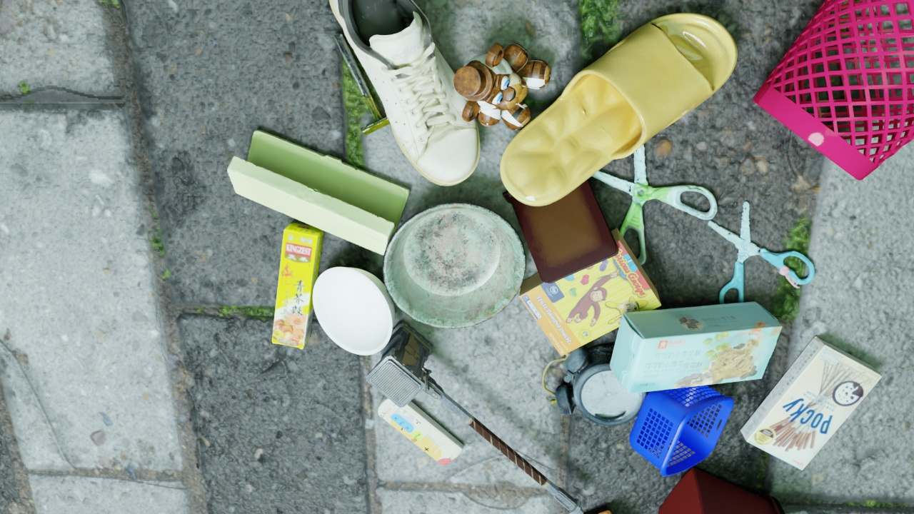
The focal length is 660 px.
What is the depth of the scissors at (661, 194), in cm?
71.6
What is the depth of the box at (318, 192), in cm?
72.7
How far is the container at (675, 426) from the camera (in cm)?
75.3
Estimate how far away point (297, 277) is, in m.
0.760
